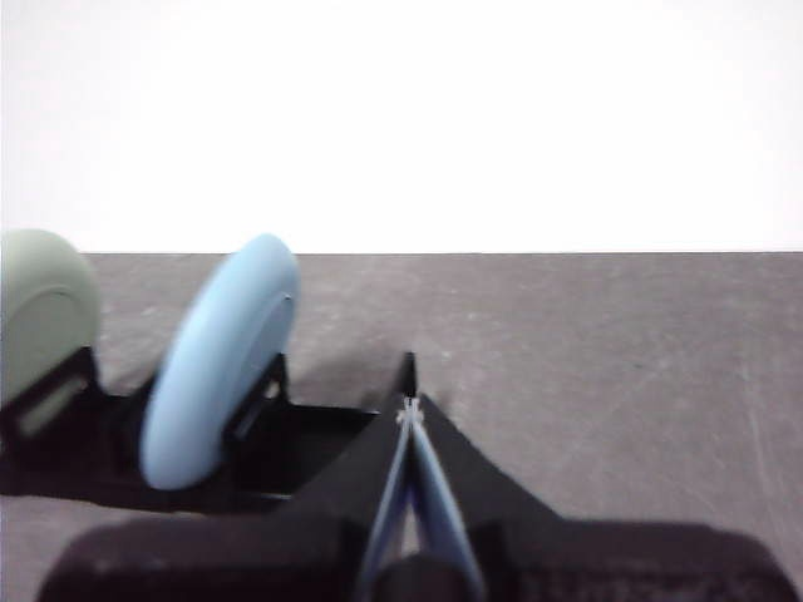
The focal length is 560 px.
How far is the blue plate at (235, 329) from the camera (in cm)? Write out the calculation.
Real size ≈ 18.2 cm
Edges: (148, 483), (284, 245)
Size in the image = √((284 - 148)² + (483 - 245)²) = 274 px
Distance = focal length · real size / size in the image = 560 · 18.2 / 274 = 37.2 cm
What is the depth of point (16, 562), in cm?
39.9
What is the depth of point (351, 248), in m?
0.89
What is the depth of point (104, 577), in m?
0.05
